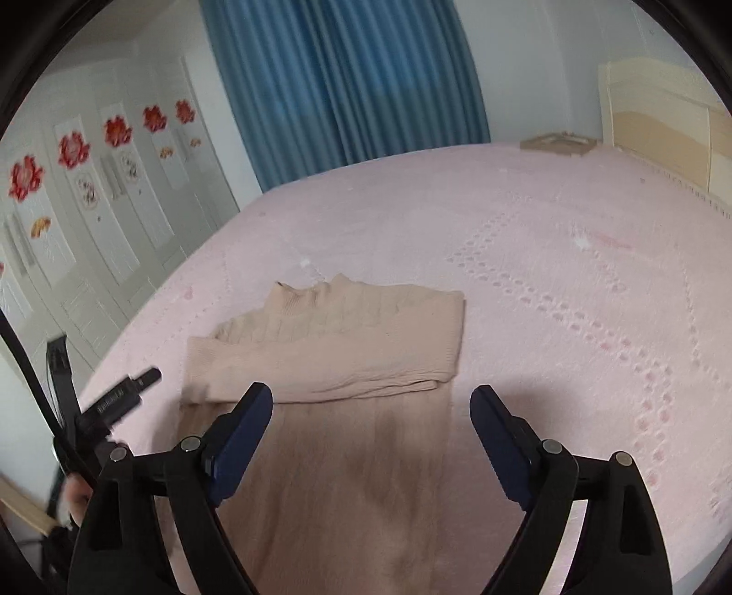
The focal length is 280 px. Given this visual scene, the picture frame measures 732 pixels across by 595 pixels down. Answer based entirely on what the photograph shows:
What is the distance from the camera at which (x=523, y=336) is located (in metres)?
0.294

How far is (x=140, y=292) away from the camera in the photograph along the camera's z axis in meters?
1.368

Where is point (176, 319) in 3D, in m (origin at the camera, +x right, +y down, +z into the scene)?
(-0.469, 0.011, 0.567)

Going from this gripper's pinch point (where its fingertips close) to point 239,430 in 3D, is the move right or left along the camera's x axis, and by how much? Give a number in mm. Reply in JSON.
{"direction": "left", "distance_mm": 45}

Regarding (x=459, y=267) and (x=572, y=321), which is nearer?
(x=572, y=321)

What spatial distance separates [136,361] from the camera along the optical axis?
47.5 cm

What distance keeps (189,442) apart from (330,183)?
125.2 cm

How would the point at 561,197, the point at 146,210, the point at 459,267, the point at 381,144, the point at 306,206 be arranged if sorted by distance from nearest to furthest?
the point at 459,267
the point at 561,197
the point at 306,206
the point at 146,210
the point at 381,144

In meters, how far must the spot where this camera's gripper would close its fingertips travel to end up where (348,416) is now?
0.151

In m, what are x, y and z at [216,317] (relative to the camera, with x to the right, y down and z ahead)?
(-0.312, 0.006, 0.512)

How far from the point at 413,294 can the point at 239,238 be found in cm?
75.8

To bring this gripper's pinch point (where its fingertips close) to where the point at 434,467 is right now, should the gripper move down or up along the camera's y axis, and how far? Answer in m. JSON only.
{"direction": "down", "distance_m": 0.092}

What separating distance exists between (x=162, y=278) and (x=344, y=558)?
2.042m

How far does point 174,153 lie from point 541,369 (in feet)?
8.348

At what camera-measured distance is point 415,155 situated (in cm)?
123.7

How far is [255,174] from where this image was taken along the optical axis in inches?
86.11

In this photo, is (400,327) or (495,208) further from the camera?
(495,208)

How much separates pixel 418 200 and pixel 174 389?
0.700m

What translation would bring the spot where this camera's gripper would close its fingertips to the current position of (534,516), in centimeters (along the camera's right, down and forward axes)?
(3.7, 1.1, -8.3)

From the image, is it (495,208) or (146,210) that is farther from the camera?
(146,210)

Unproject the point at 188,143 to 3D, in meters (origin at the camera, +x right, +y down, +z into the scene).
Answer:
(-1.536, -1.429, 1.692)

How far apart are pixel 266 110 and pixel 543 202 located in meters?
2.233

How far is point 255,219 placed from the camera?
1.036m

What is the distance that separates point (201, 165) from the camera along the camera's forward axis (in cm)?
188.6

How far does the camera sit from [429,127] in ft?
5.751

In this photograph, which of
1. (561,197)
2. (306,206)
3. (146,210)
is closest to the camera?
(561,197)

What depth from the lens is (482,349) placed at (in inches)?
11.71
